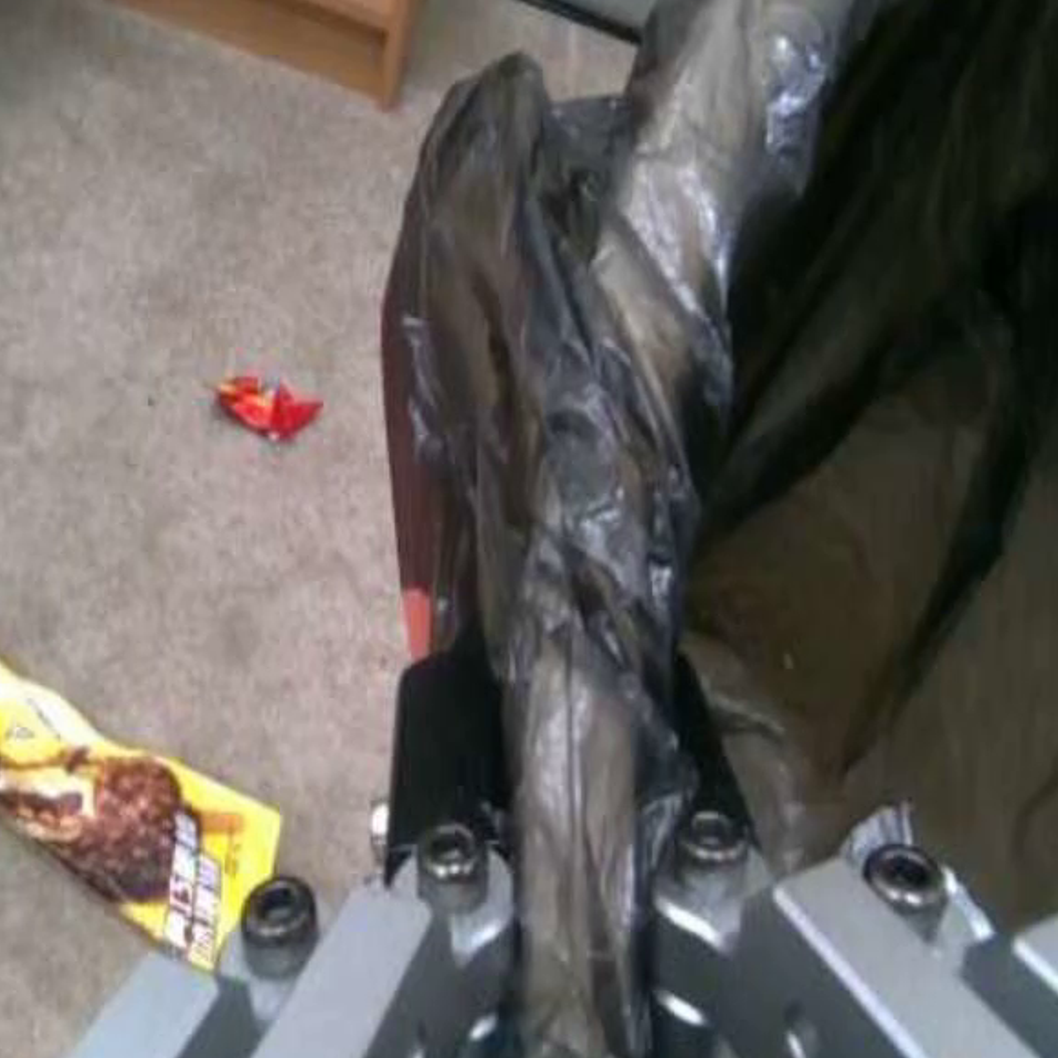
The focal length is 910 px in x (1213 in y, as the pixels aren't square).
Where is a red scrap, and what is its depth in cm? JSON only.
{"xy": [269, 406], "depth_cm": 63.6}
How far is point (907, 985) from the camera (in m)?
0.078
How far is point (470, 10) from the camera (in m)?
1.110
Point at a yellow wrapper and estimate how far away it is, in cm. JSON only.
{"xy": [81, 795], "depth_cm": 43.9}
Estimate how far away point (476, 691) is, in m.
0.127
